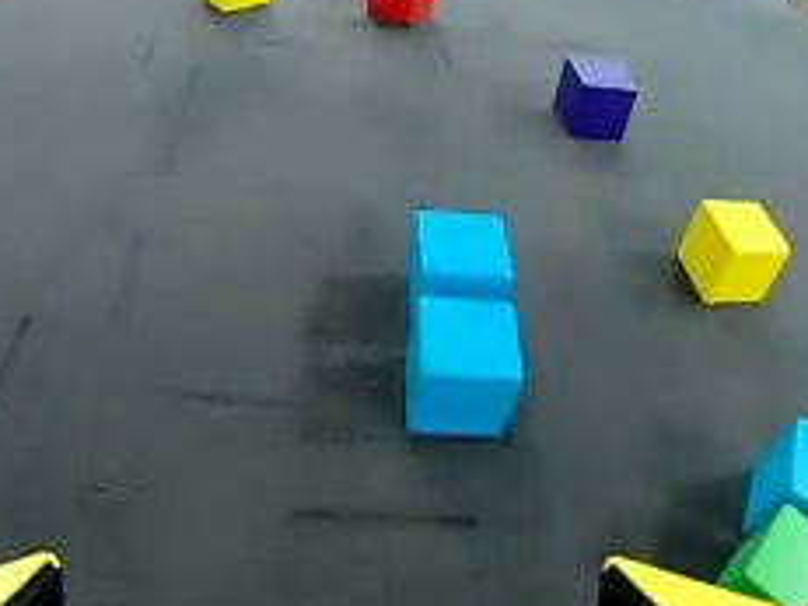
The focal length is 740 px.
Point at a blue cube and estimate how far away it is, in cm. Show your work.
Pixel: (459, 380)
Opposite edges: (465, 299), (465, 436)
Span in pixels = 436 - 299 = 137 px
Physical span ≈ 4.1 cm
Distance = focal length * physical span / span in pixels = 740 * 4.1 / 137 = 22.1 cm
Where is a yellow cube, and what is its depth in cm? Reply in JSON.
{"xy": [732, 250], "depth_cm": 24.7}
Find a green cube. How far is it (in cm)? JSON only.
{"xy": [788, 562], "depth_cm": 16.1}
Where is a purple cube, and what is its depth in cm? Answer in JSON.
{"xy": [592, 82], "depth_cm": 32.0}
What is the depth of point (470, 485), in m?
0.211
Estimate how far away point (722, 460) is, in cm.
21.8
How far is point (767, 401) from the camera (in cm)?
23.5
